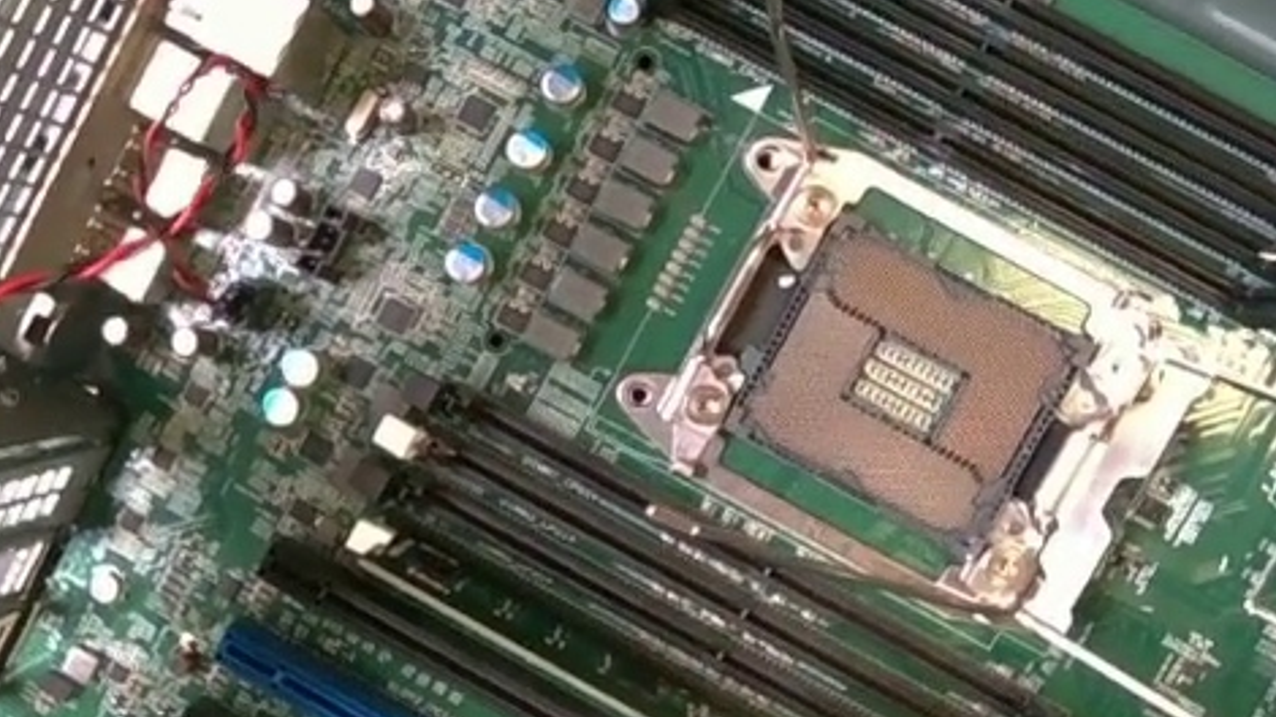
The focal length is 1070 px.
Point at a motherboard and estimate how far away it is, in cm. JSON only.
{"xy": [940, 435], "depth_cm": 22.1}
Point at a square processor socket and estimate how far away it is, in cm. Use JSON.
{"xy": [910, 387], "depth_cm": 22.3}
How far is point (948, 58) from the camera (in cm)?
22.1
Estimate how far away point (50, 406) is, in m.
0.218
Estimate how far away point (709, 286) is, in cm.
22.5
